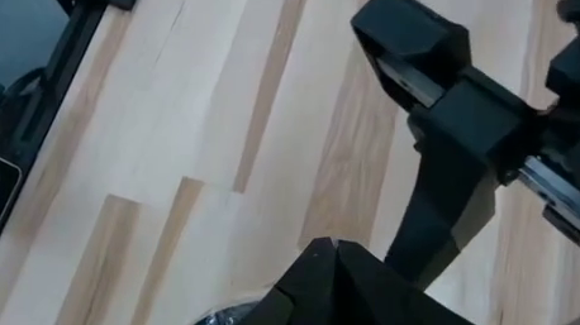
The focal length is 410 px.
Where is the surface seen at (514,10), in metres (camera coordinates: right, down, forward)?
(0.184, -0.124, 0.339)

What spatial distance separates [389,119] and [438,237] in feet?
0.625

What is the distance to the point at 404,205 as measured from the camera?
0.285 meters

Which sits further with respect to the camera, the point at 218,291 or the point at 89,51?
the point at 89,51

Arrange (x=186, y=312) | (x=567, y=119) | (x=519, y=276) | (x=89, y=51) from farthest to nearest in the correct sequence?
1. (x=89, y=51)
2. (x=519, y=276)
3. (x=186, y=312)
4. (x=567, y=119)

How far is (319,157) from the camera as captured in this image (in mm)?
291

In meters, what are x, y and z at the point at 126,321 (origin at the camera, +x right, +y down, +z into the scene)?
(-0.101, 0.099, 0.250)

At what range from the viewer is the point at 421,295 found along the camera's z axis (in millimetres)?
72

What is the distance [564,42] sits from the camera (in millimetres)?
333

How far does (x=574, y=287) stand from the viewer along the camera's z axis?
274 millimetres

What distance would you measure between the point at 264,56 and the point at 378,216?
5.68 inches

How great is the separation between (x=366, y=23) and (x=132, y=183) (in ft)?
0.662

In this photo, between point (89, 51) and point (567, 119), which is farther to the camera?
point (89, 51)

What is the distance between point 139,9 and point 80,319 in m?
0.223

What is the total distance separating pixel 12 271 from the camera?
0.255 meters

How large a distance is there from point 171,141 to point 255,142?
0.058m

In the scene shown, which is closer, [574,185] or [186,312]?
[574,185]

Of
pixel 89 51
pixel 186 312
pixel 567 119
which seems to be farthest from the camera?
pixel 89 51

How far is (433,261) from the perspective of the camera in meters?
0.126

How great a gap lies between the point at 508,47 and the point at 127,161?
0.988 ft

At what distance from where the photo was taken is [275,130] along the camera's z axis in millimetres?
295

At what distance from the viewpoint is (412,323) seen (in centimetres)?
6.2

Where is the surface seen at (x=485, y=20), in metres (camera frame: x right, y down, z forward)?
(0.157, -0.114, 0.335)
